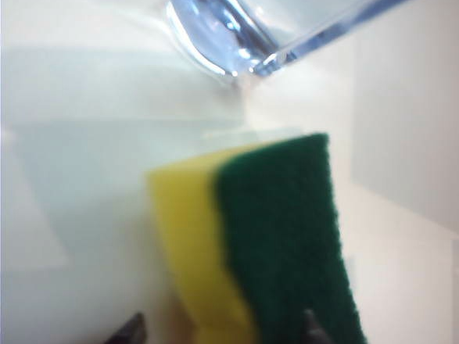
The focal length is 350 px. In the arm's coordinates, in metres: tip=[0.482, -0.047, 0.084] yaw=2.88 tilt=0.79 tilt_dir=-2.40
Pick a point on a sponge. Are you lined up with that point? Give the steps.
Sponge: pixel (259, 255)
Where the gripper would land if it went straight down: (178, 299)
Offset right in the image ≈ 0.022 m
Offset up in the image ≈ 0.017 m
Image right, in the arm's axes = (cos(yaw), sin(yaw)) = (cos(2.88), sin(2.88)) = (-0.966, 0.259)
Image up, in the arm's axes = (-sin(yaw), cos(yaw)) = (-0.259, -0.966)
Move = offset right × image right + offset up × image up = 0.022 × (-0.966, 0.259) + 0.017 × (-0.259, -0.966) = (-0.026, -0.011) m
Target = tip + move = (0.482, -0.047) + (-0.026, -0.011) = (0.456, -0.058) m
Length of the move = √((-0.026)² + (-0.011)²) = 0.028 m
Lined up (within 0.02 m)? 0.028 ≥ 0.02, so no
